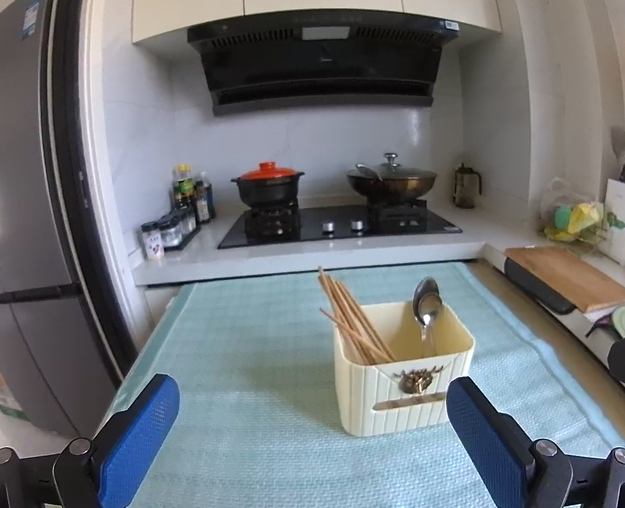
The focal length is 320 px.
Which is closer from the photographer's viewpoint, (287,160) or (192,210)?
(192,210)

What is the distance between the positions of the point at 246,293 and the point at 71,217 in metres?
0.536

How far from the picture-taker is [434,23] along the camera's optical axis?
0.807 m

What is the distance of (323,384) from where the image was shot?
1.511 ft

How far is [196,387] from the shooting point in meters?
0.460

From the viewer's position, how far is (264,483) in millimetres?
298

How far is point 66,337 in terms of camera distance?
819 millimetres

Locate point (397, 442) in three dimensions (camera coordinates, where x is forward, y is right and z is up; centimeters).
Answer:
(34.1, 10.8, -23.3)

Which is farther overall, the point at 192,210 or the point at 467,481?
the point at 192,210

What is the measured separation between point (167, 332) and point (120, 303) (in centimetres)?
29.2

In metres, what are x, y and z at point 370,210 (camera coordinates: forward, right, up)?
(1.139, 0.209, 0.160)

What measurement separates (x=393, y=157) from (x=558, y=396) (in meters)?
0.899

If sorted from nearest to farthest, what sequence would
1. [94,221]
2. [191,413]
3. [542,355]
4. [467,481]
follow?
[467,481], [191,413], [542,355], [94,221]

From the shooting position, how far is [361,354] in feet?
1.297

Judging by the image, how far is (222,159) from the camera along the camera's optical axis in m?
1.287

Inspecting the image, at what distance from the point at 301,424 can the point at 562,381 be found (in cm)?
43.6

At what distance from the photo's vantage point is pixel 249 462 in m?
0.328

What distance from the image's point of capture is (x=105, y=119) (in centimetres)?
68.0

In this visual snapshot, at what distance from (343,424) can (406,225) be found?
2.472 ft

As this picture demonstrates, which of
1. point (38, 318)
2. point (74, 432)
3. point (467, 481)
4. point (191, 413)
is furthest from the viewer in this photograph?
point (74, 432)

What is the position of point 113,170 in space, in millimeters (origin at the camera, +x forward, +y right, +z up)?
(745, -544, 245)

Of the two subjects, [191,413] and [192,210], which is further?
[192,210]

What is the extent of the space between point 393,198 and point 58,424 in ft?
5.729
